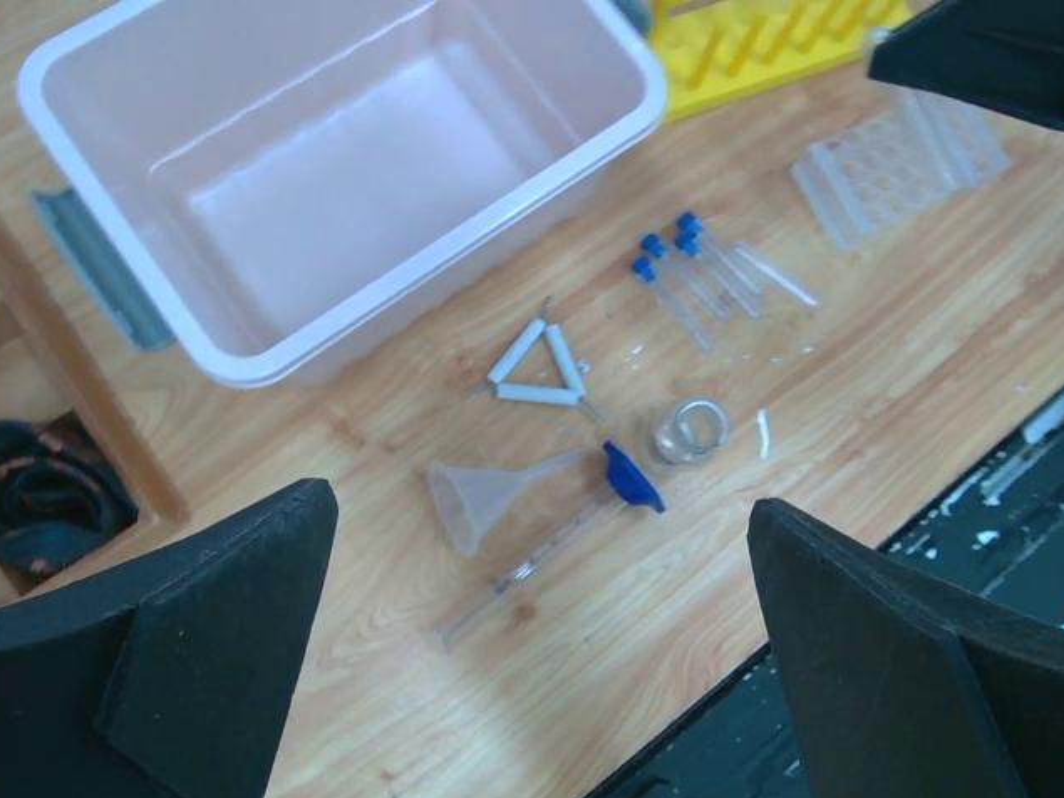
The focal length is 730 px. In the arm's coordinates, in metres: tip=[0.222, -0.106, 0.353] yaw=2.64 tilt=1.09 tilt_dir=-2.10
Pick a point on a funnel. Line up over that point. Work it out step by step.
Funnel: at (476, 493)
Spot straight below the gripper: (507, 547)
Gap right in the picture ≈ -0.021 m
Gap up in the picture ≈ 0.032 m
Picture right, in the arm's axes = (cos(yaw), sin(yaw)) = (cos(2.64), sin(2.64)) = (-0.877, 0.481)
Picture up, in the arm's axes = (-sin(yaw), cos(yaw)) = (-0.481, -0.877)
Move = gap right × picture right + gap up × picture up = -0.021 × (-0.877, 0.481) + 0.032 × (-0.481, -0.877) = (0.003, -0.038) m
Target = tip + move = (0.222, -0.106) + (0.003, -0.038) = (0.225, -0.144) m
Length of the move = √(0.003² + (-0.038)²) = 0.038 m
Lined up already (within 0.02 m)? 0.038 ≥ 0.02, so no
